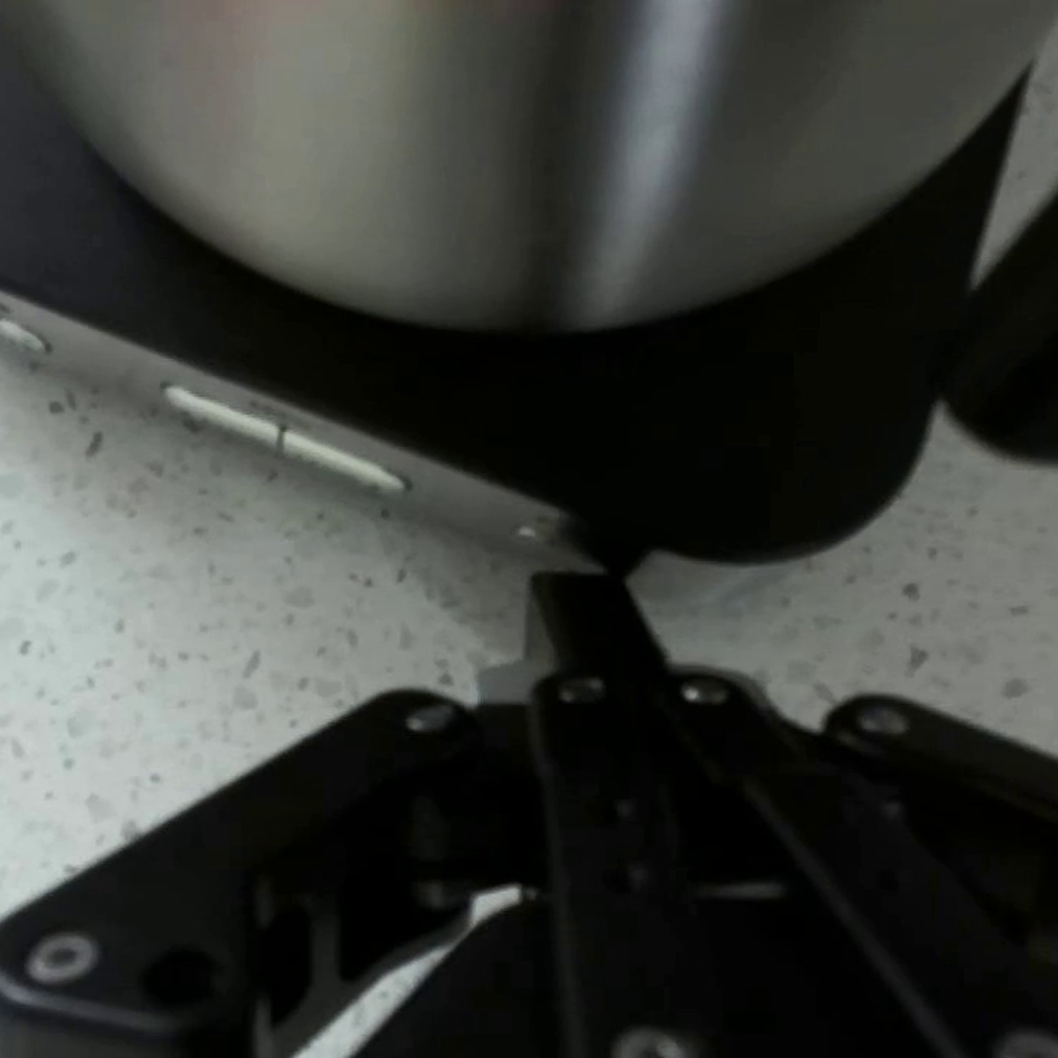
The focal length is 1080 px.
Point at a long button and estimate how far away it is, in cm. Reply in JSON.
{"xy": [307, 450], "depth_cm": 16.5}
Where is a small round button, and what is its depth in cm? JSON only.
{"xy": [8, 328], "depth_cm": 16.9}
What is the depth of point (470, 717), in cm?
12.3
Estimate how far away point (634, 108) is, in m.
0.11
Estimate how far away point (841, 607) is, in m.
0.18
